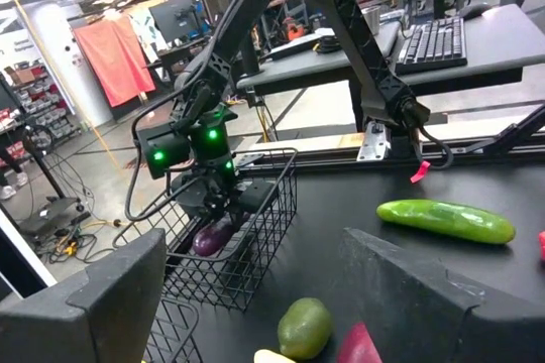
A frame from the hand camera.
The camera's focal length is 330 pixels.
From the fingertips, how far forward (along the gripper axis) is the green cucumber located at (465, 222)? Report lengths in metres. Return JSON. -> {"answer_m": 0.292}
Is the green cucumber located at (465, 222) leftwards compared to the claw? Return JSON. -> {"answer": false}
